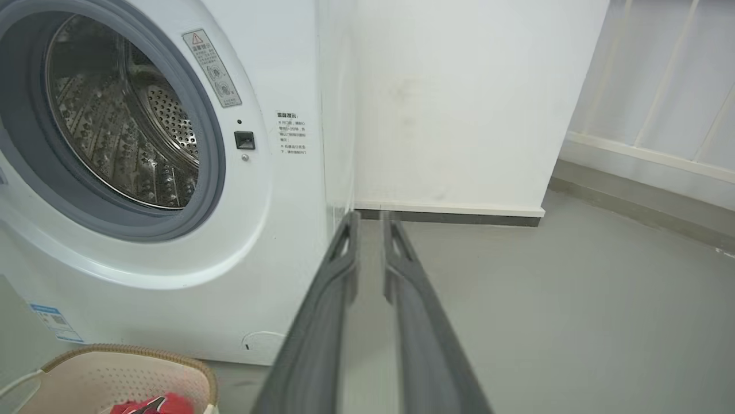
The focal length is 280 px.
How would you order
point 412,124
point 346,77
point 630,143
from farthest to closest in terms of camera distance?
point 630,143, point 412,124, point 346,77

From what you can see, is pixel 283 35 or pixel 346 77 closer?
pixel 283 35

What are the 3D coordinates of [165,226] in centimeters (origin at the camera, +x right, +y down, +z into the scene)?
(-30.1, 3.2, 41.7)

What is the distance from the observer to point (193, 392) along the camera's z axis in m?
0.46

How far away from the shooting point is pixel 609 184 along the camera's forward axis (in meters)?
1.25

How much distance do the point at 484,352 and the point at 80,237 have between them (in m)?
0.80

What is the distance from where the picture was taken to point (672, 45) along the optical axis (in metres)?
1.03

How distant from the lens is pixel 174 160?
75.3 centimetres

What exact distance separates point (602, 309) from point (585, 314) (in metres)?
0.06

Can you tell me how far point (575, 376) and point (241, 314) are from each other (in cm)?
68.4

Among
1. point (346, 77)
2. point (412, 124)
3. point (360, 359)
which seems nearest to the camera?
point (346, 77)

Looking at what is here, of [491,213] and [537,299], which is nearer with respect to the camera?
[537,299]

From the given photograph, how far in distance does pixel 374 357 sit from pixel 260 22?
624 millimetres

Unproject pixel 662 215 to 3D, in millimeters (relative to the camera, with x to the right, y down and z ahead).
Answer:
(1147, 41, 1041)

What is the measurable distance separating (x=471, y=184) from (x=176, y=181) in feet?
2.96

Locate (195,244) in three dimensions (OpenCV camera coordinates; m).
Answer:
(-0.265, 0.061, 0.434)

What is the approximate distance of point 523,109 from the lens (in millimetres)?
867

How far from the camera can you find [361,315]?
707 millimetres

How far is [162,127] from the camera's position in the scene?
2.432 ft

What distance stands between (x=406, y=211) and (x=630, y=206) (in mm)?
928

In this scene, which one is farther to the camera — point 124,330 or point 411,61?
point 411,61

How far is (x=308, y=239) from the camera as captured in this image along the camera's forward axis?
1.280ft

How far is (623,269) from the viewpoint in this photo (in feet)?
2.81
